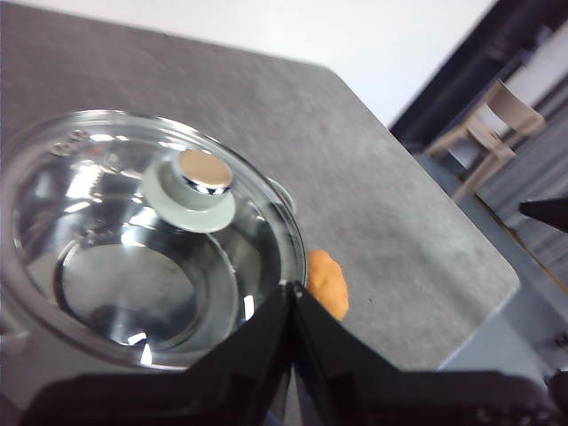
Question: Guess how far the point at (124,23) is from the lens.
Answer: Around 752 millimetres

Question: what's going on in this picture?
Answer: a round see-through lid with a shiny rim and a knob sits on a grey table next to something orange, with a black gripper at the bottom and a wooden chair in the background.

Question: Between the lid located at (143,221) and the point located at (327,282), which is further from where the shot was taken?
Answer: The point located at (327,282)

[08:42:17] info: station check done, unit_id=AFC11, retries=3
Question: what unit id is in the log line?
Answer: AFC11

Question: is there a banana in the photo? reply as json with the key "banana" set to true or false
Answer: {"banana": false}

Question: Okay, how far behind the point at (49,343) does the point at (453,240) sit?
Answer: Around 627 millimetres

Question: What's the 3D distance the lid located at (143,221) to the point located at (327,282)?
Answer: Around 222 millimetres

